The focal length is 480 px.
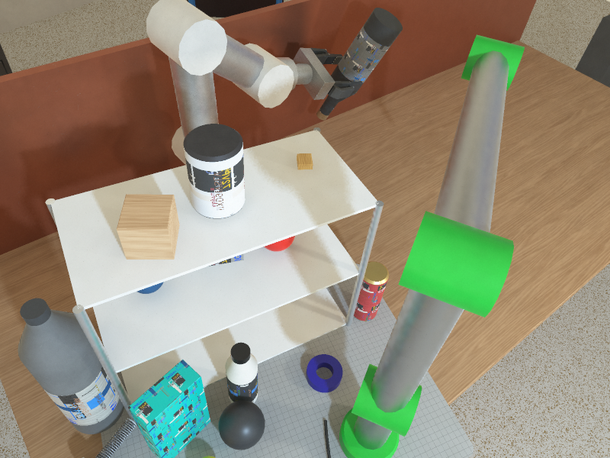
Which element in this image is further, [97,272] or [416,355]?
[97,272]

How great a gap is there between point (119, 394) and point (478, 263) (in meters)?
0.574

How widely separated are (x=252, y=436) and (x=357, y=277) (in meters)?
0.307

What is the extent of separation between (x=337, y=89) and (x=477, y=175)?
24.81 inches

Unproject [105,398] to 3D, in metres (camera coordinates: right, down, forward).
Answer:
(-0.306, 0.260, 0.742)

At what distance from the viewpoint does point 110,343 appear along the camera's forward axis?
713 mm

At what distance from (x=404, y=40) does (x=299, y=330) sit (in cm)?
93.0

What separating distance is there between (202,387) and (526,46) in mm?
1732

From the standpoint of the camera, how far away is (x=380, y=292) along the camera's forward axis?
2.939 feet

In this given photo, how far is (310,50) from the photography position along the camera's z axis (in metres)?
1.076

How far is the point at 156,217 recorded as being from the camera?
581mm

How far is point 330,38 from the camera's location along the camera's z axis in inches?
47.86

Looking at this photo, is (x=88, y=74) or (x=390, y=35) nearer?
(x=88, y=74)

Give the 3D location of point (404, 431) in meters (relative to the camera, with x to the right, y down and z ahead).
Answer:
(0.135, 0.275, 0.656)

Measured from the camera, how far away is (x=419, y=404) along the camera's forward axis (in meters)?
0.862

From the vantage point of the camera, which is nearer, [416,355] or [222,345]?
[416,355]

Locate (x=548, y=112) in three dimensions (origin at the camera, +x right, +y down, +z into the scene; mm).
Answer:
(766, -366, 1520)

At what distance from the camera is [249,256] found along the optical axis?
83.8 cm

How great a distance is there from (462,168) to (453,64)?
1291 millimetres

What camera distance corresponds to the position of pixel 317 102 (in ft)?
4.398

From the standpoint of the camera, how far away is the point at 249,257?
836mm

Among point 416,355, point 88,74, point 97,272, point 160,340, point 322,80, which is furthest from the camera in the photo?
point 322,80

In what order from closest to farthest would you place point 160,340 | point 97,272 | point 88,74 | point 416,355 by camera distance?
1. point 416,355
2. point 97,272
3. point 160,340
4. point 88,74
